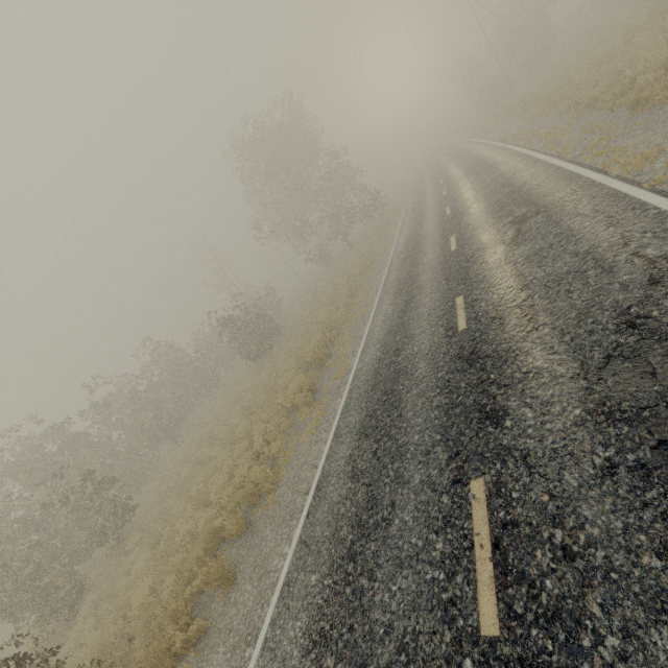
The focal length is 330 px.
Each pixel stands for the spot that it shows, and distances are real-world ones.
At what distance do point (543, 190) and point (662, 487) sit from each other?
901 centimetres

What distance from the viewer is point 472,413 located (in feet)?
16.1

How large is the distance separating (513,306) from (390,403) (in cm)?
296

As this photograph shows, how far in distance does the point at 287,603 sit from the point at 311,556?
0.67m

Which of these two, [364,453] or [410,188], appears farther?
[410,188]

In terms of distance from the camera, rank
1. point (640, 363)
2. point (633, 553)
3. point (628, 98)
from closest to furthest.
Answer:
point (633, 553), point (640, 363), point (628, 98)

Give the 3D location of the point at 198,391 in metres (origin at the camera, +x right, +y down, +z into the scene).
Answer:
(-11.01, 4.72, 27.20)

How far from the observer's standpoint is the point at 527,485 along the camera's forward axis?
355 cm

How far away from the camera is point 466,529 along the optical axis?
3.69 m

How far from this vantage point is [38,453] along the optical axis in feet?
54.0

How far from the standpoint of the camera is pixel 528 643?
2637 millimetres

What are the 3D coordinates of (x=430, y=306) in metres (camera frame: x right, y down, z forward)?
(2.58, -0.74, 8.91)

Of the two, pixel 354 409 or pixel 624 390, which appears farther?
pixel 354 409

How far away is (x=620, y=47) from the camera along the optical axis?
50.6 ft

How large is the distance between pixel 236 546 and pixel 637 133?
1388cm

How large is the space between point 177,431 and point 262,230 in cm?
1880

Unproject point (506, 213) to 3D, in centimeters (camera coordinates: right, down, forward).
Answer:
(515, -359, 995)

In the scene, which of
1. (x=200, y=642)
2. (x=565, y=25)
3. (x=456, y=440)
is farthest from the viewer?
(x=565, y=25)

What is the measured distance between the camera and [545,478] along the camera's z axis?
3480mm

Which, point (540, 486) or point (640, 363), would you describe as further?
point (640, 363)

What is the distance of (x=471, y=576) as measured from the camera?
10.8ft

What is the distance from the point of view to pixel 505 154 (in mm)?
15898

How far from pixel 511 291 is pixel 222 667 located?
809 cm
